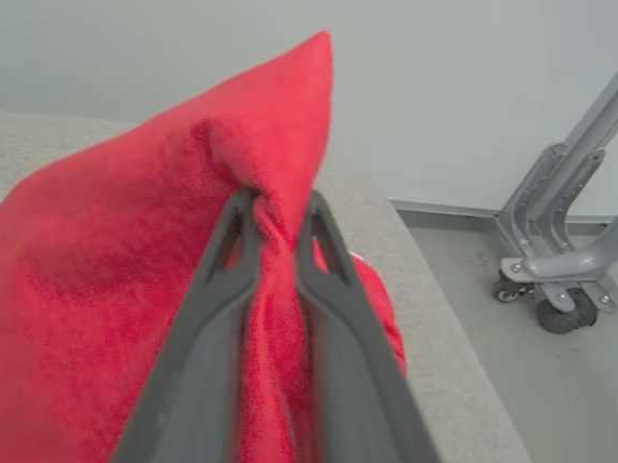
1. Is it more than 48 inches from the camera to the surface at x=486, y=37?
no
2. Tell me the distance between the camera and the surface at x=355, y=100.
Measured from the camera, the surface at x=355, y=100 is 30 inches away.
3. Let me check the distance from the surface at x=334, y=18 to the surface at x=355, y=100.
The surface at x=355, y=100 lies at a distance from the surface at x=334, y=18 of about 5 inches.
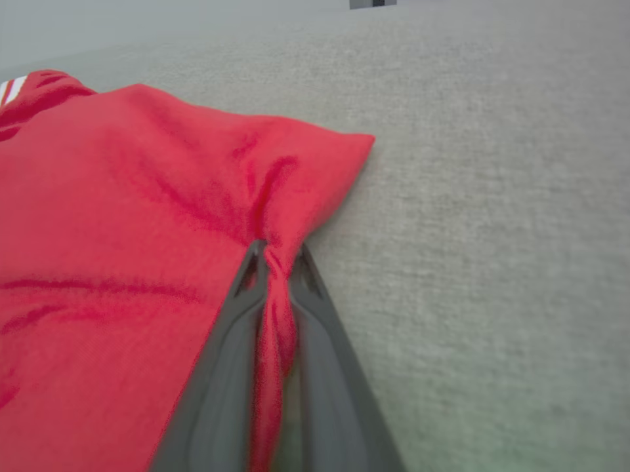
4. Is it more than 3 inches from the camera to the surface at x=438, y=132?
yes
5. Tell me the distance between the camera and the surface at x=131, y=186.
Measured from the camera, the surface at x=131, y=186 is 4 inches away.
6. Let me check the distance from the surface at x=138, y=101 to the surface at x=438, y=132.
The surface at x=438, y=132 lies at a distance from the surface at x=138, y=101 of about 5 inches.
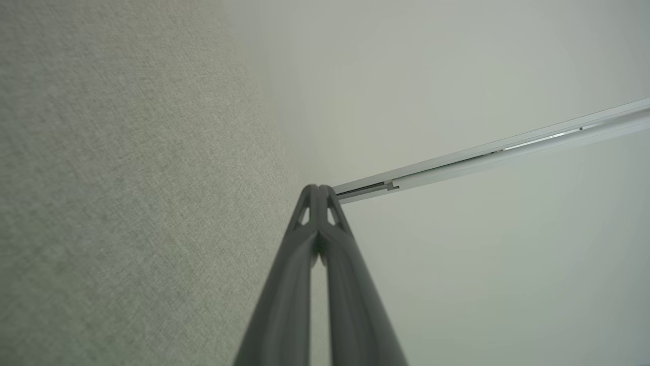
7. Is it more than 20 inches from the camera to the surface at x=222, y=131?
no
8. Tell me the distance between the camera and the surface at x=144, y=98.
Measured from the camera, the surface at x=144, y=98 is 7 inches away.
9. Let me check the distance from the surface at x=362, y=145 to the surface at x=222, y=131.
The surface at x=222, y=131 lies at a distance from the surface at x=362, y=145 of about 20 inches.
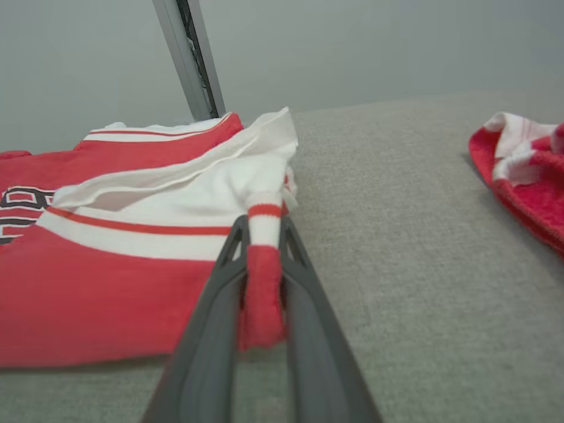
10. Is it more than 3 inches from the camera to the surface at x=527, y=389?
yes
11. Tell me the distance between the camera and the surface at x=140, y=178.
Measured from the camera, the surface at x=140, y=178 is 6 inches away.
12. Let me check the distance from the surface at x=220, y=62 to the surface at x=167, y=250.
The surface at x=167, y=250 lies at a distance from the surface at x=220, y=62 of about 20 inches.
